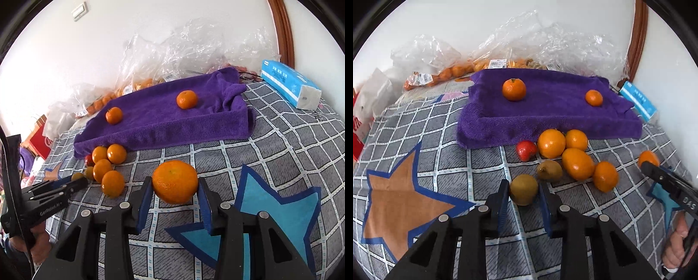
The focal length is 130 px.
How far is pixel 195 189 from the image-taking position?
10.4 centimetres

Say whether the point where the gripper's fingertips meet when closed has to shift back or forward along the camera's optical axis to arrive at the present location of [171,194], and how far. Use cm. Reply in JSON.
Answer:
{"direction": "back", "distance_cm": 3.2}

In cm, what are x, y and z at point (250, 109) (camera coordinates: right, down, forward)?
(11.8, -5.8, 18.0)

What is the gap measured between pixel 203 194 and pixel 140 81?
0.425 m

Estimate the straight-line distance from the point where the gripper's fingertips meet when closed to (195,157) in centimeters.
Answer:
5.1

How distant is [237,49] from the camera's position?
32.6 cm

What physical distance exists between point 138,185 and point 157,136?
72 mm

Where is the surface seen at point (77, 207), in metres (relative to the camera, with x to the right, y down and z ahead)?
(-0.150, 0.093, 0.147)

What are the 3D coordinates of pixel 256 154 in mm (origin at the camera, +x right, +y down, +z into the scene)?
(100, 9, 140)

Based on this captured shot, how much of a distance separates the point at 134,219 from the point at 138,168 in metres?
0.118

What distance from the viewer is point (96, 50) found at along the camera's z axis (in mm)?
380

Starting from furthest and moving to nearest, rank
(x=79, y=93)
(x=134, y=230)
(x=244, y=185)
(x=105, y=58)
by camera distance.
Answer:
(x=105, y=58)
(x=79, y=93)
(x=244, y=185)
(x=134, y=230)

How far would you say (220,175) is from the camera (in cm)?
13.8

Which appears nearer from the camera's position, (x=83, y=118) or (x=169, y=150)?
(x=169, y=150)

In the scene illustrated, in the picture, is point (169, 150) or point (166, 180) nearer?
point (166, 180)

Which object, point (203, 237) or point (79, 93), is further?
point (79, 93)

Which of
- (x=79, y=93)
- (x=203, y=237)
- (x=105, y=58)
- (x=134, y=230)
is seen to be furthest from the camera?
(x=105, y=58)

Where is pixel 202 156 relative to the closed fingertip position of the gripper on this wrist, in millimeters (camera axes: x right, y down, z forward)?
(33, -24, 35)

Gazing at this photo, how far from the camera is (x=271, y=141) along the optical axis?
0.140 metres

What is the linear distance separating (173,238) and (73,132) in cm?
48.3

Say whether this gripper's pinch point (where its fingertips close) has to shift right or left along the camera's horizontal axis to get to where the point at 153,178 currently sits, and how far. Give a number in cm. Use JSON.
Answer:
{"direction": "left", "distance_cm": 1.9}

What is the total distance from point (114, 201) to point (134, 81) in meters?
0.387

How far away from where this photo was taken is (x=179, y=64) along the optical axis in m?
0.330

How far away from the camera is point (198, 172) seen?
150 mm

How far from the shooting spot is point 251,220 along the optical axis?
0.207ft

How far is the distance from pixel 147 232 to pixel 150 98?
1.047 ft

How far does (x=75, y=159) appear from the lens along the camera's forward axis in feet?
0.790
